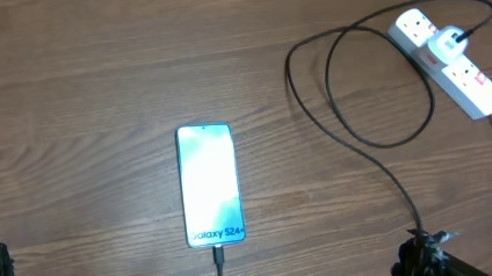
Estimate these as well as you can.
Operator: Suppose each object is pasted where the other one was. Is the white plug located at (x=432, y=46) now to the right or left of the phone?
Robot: Left
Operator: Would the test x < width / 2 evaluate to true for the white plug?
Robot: No
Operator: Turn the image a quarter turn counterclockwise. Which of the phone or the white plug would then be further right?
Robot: The phone
